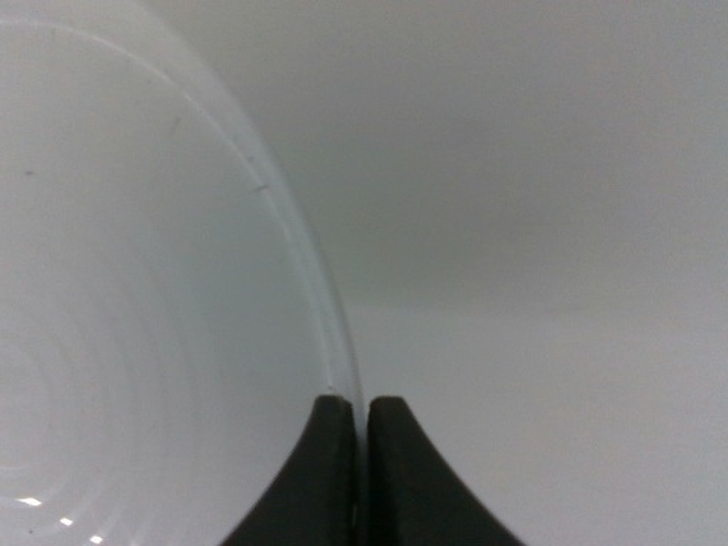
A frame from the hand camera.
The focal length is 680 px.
closest to lens, the spot at pixel (70, 185) or the spot at pixel (695, 147) = spot at pixel (70, 185)
the spot at pixel (621, 285) depth estimate (cm) = 24
estimated depth of the spot at pixel (109, 317) (cm) = 13
camera-to-spot at pixel (572, 247) distance (cm) = 24
farther of the spot at pixel (583, 222) and the spot at pixel (185, 276) = spot at pixel (583, 222)
3D distance between the spot at pixel (583, 222) and the spot at pixel (109, 317) (cm) = 17
line length the spot at pixel (185, 276) to the spot at pixel (695, 147) (cm) = 18
straight-line distance the spot at pixel (572, 247) to the spot at pixel (621, 285) (cm) = 2
